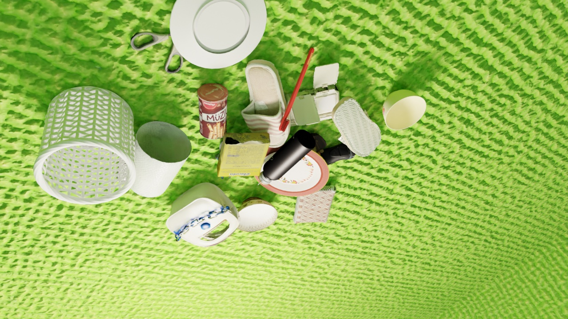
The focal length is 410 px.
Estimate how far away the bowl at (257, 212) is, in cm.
131.6
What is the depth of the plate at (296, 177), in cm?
120.8
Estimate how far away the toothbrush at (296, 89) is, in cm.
98.2
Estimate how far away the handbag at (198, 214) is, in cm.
122.4
